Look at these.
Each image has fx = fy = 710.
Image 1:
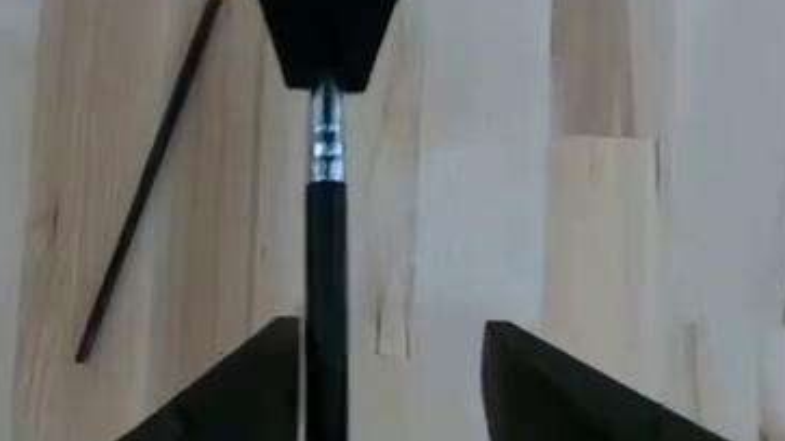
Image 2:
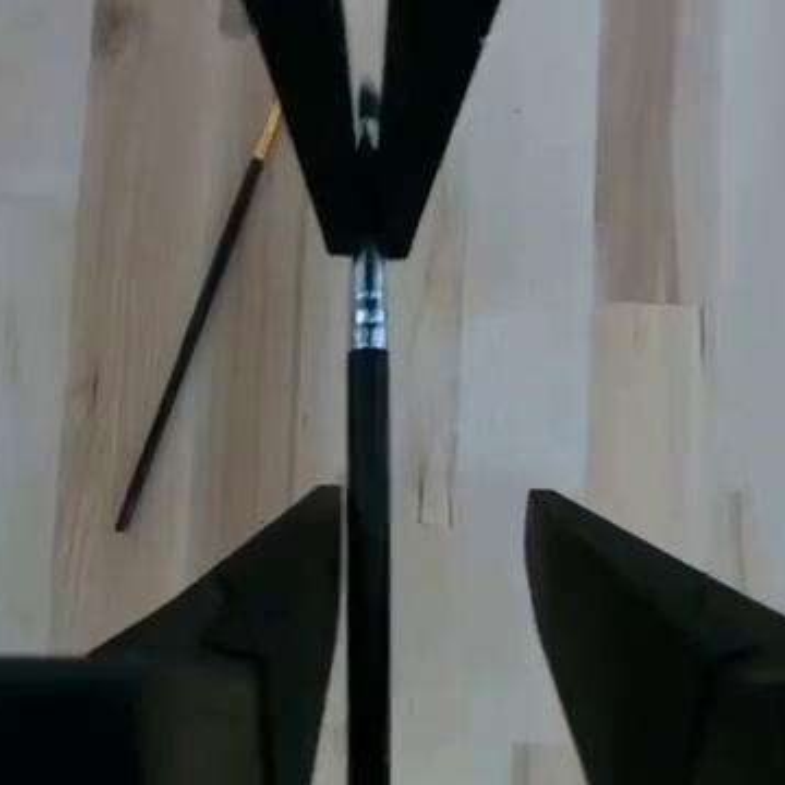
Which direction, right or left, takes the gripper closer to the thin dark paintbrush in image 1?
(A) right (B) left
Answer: (B) left
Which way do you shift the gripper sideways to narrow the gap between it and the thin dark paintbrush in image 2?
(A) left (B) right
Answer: (A) left
